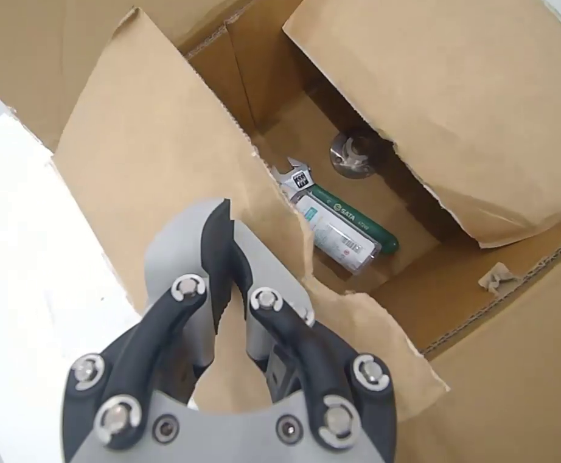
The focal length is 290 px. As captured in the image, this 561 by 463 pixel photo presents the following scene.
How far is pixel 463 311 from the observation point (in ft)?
0.557

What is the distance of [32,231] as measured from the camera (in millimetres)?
339

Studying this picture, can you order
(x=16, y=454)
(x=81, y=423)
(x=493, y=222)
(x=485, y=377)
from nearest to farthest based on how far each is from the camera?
(x=81, y=423) → (x=485, y=377) → (x=493, y=222) → (x=16, y=454)

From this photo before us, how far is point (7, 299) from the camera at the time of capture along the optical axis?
0.330 m

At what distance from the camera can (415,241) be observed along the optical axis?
322 millimetres

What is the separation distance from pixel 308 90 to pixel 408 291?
0.775 ft

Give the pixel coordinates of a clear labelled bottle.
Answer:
[339, 242]

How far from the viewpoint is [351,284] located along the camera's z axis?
12.59 inches

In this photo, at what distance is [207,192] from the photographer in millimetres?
156

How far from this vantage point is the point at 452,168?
20.3 centimetres

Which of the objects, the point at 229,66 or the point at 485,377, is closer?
the point at 485,377

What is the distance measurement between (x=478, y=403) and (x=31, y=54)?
0.316 metres

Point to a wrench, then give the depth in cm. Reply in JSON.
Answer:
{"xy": [364, 222], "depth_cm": 31.5}

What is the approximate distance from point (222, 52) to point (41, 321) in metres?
0.383

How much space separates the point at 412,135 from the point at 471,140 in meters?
0.034

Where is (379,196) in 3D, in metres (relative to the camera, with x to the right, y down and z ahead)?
(0.105, -0.038, 0.328)

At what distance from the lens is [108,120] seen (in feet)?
0.555

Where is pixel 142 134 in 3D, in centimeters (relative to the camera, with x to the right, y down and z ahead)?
(-8.3, -5.9, 16.4)

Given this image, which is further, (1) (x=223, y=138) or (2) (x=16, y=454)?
(2) (x=16, y=454)
